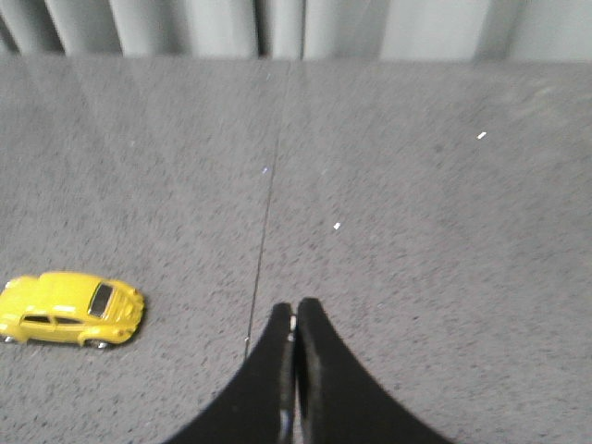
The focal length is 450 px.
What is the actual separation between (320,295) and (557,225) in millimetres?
217

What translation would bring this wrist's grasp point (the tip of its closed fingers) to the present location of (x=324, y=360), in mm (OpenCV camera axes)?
(3, -5, -33)

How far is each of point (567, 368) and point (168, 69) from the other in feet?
1.744

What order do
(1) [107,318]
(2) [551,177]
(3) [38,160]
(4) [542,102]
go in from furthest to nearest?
1. (4) [542,102]
2. (3) [38,160]
3. (2) [551,177]
4. (1) [107,318]

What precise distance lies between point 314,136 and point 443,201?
0.153 meters

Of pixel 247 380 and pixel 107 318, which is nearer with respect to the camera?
pixel 247 380

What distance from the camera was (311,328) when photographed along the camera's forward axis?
95 mm

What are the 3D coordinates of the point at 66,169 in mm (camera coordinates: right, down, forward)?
(-227, -42, 459)

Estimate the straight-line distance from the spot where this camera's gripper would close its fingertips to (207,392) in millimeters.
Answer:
212

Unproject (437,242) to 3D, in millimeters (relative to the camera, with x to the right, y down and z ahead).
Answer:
(122, 26, 384)

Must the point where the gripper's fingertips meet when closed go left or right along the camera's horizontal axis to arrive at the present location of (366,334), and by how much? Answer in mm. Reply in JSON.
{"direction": "right", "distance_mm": 50}

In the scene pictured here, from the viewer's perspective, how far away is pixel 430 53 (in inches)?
24.13

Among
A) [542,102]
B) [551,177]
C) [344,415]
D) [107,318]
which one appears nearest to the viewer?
[344,415]

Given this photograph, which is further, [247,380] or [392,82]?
[392,82]

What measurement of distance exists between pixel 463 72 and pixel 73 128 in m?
0.467

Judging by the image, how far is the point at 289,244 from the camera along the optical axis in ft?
1.265

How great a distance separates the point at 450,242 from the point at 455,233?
0.012 meters

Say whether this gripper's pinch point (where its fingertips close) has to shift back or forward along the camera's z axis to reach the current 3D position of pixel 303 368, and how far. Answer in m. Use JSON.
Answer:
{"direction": "back", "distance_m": 0.029}

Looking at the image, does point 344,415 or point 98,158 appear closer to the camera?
point 344,415

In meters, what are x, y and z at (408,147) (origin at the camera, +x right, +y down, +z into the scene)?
(0.119, -0.066, 0.473)

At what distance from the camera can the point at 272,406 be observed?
0.069 m

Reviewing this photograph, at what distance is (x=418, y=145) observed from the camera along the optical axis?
474 mm

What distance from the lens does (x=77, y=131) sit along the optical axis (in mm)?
501

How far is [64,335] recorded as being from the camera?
31.4 cm

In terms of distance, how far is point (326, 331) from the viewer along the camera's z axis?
9.4cm

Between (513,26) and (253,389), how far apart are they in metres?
0.656

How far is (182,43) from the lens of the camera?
2.078 feet
